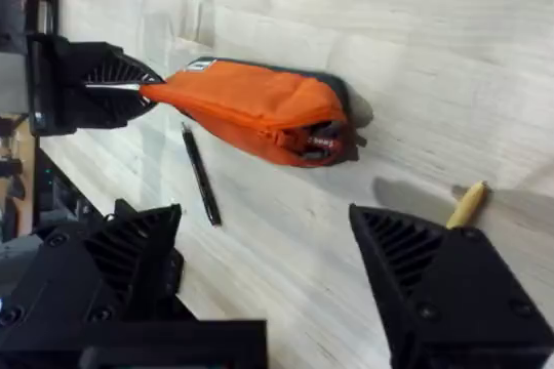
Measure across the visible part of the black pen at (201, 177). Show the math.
Physical size ≈ 14.3 cm
Edges: (183, 123), (217, 224)
Size in pixels = √((217 − 183)² + (224 − 123)²) = 107 px
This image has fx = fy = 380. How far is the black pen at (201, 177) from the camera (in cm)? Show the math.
Distance from the camera = focal length × physical size ÷ size in pixels = 380 × 14.3 ÷ 107 = 50.8 cm
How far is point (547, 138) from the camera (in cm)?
23.3
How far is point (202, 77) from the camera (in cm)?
35.9
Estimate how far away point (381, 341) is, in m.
0.330
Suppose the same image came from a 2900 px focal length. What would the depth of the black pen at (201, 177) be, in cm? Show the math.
Distance from the camera = focal length × physical size ÷ size in pixels = 2900 × 14.3 ÷ 107 = 387.6 cm
